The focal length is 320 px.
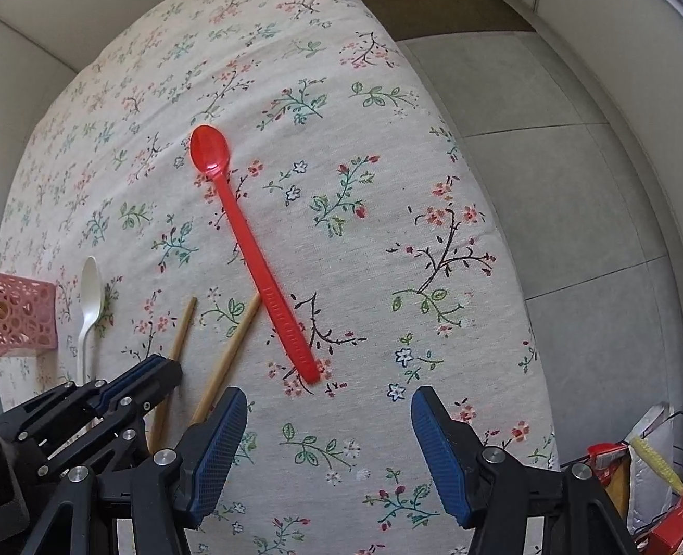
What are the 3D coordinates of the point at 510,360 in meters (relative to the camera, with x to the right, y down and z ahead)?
(0.088, 0.041, 0.145)

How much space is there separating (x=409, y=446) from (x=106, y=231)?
284 mm

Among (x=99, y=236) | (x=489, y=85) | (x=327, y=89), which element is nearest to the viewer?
(x=327, y=89)

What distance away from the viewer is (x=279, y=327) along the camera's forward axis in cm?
17.1

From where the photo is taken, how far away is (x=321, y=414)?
0.528 feet

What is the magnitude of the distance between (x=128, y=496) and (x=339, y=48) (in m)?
0.29

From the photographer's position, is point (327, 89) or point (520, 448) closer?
point (520, 448)

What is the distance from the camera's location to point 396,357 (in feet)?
0.52

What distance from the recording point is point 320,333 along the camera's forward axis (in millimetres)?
169

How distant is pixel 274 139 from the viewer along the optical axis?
196 millimetres

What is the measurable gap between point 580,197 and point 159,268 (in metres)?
0.63

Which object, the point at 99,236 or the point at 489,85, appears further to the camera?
the point at 489,85

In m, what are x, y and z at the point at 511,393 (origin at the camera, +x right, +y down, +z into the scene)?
(0.090, 0.058, 0.142)

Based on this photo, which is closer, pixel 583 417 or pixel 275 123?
pixel 275 123

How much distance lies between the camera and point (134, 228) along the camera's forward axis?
214 millimetres

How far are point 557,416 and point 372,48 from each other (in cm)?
54.8

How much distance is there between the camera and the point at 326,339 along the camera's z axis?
16.8 centimetres

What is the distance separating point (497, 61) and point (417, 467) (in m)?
0.77

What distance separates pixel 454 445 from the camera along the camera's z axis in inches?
3.06

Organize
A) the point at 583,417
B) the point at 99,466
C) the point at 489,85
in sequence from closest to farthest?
the point at 99,466
the point at 583,417
the point at 489,85

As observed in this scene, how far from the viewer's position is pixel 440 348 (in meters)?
0.15

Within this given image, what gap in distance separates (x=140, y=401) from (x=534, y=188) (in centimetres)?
59.7

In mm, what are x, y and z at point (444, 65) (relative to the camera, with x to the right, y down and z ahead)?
(221, -461, 550)
